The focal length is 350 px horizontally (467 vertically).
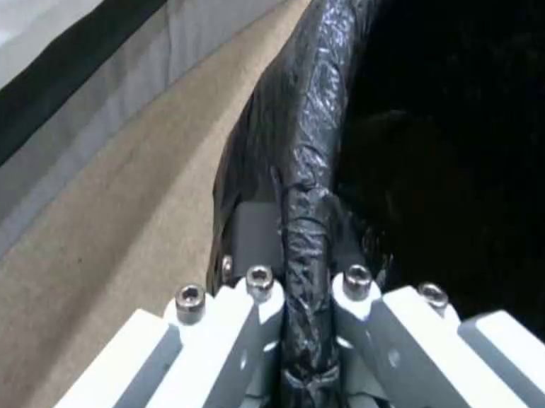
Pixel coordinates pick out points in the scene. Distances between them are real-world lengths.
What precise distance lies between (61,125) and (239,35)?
1.344 feet

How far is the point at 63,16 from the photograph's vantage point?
0.26m

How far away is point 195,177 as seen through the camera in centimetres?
57.3

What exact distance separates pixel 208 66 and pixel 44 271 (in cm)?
40.9

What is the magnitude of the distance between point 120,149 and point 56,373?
27.7 cm

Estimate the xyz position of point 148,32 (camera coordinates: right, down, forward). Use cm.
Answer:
(-19.3, -20.1, 52.6)

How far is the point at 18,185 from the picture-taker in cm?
44.8

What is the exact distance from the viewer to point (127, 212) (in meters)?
0.53

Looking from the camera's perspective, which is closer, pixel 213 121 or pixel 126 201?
pixel 126 201

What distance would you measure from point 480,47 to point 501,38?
11 mm

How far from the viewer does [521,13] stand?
0.20 m

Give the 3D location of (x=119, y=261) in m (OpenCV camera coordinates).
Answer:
(-0.222, 0.062, 0.490)

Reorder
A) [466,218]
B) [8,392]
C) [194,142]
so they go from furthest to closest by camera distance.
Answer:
1. [194,142]
2. [8,392]
3. [466,218]

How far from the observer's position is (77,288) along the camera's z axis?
1.516 ft

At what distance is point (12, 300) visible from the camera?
44.1 cm

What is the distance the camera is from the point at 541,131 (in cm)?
21.9

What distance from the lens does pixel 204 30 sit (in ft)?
2.12

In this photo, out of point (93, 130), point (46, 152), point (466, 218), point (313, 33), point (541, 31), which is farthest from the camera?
point (93, 130)

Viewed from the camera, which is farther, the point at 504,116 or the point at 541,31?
the point at 504,116

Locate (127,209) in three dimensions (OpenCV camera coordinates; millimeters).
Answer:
(-225, 6, 526)

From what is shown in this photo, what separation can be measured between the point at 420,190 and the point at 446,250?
3.9 centimetres

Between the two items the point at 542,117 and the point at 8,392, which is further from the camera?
the point at 8,392

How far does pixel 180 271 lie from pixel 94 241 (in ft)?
0.44
